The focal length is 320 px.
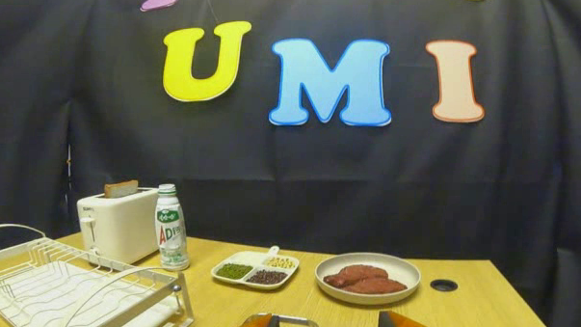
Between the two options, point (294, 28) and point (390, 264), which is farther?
point (294, 28)

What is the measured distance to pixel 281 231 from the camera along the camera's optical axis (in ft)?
2.952

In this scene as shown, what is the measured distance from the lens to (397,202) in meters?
0.856

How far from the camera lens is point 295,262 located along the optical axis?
2.091 feet

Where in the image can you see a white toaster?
(118, 224)

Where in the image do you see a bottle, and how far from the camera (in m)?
(171, 226), 0.591 m

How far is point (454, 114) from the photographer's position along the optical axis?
0.825m

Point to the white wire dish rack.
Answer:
(76, 298)

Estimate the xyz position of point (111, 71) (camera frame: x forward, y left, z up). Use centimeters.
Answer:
(96.8, 65.6, 39.3)

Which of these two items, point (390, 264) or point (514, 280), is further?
point (514, 280)

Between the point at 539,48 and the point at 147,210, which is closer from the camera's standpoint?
the point at 147,210

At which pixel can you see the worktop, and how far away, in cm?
(466, 322), 37.0 cm

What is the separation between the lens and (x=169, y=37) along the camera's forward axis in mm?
942

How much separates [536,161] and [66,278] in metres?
1.239

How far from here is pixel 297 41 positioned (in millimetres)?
890

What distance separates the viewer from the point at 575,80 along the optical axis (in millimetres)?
603

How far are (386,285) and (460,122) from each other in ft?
1.971

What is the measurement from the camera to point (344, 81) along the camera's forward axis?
0.875m

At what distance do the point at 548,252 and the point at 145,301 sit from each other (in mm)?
1012

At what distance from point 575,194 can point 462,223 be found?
14.44 inches

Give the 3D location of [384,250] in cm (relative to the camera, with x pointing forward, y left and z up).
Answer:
(85.8, -27.3, -28.9)
